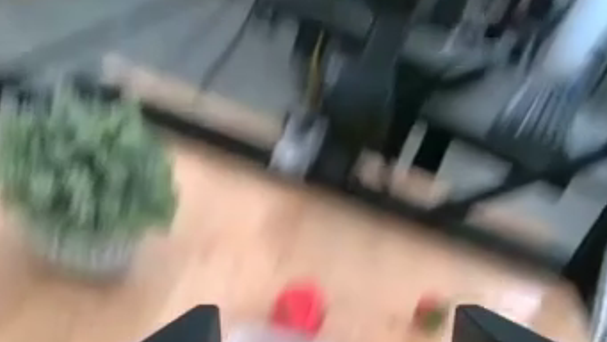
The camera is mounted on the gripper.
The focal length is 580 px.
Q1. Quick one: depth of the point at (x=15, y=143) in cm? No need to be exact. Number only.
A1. 43

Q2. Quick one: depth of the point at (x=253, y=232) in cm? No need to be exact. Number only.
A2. 63

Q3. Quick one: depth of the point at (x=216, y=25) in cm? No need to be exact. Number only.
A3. 385

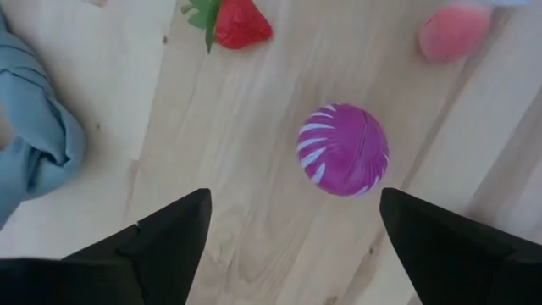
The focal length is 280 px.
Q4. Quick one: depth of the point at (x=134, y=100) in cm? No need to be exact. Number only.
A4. 20

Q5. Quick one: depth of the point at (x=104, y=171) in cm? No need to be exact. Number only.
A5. 22

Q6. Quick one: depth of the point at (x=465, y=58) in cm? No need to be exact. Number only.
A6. 17

